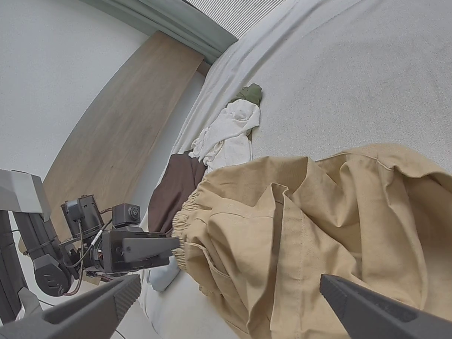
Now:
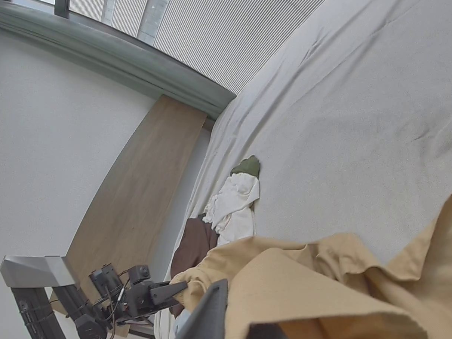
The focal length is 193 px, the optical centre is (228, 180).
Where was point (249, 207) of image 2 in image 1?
[246, 134]
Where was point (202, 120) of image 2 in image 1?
[197, 62]
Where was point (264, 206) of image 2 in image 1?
[265, 133]
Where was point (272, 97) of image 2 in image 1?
[282, 32]
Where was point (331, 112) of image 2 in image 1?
[354, 36]
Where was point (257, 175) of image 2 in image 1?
[258, 103]
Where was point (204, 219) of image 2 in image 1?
[191, 154]
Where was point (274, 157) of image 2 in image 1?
[281, 84]
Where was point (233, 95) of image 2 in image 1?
[235, 39]
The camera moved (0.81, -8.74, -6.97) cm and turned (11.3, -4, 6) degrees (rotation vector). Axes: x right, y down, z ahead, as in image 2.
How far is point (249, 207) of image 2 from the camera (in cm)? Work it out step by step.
Same point in image 1: (246, 134)
Lens distortion: small
With the camera's turn undone = (246, 134) rotated by (-11.3, 4, -6) degrees = (256, 170)
Shift in y = 170 - 207 = -37 px
Pixels from centre = 170 - 180 = -10 px
Depth = (focal length * move down - pixels from centre * move ahead) / shift = (193 * (-8.74) - (-10) * (-6.97)) / (-37) = (-1686.82 - 69.7) / (-37) = -1756.52 / (-37) = 47.5 cm
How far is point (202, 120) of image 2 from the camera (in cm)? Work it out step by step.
Same point in image 1: (197, 62)
Lens distortion: too large to triangulate
Depth ≈ 141.7 cm
